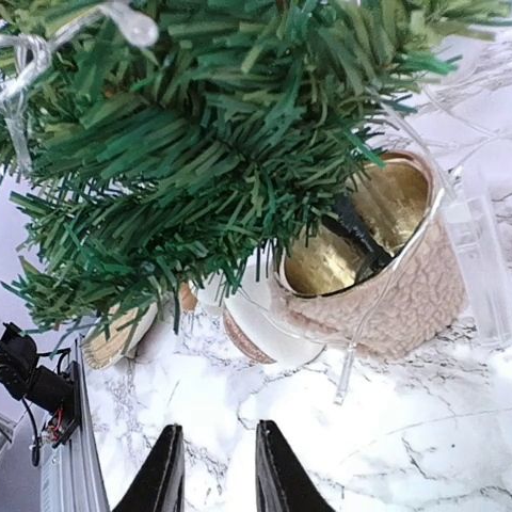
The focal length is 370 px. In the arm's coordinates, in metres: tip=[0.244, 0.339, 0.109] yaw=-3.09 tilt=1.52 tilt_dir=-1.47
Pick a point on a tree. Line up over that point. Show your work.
Tree: at (204, 139)
Spot straight below the gripper: (373, 503)
Gap right in the picture ≈ 0.046 m (measured in the arm's xy plane; from this camera angle, the point appears left of the landing spot)
Gap up in the picture ≈ 0.045 m
Picture right, in the arm's axes = (cos(yaw), sin(yaw)) = (cos(-3.09), sin(-3.09)) = (-0.999, -0.052)
Picture up, in the arm's axes = (-sin(yaw), cos(yaw)) = (0.052, -0.999)
Move = gap right × picture right + gap up × picture up = 0.046 × (-0.999, -0.052) + 0.045 × (0.052, -0.999) = (-0.044, -0.047) m
Goal = tip + move = (0.244, 0.339) + (-0.044, -0.047) = (0.200, 0.292) m
Distance to move = √((-0.044)² + (-0.047)²) = 0.064 m
Lined up before the move (within 0.02 m)? 0.064 ≥ 0.02, so no
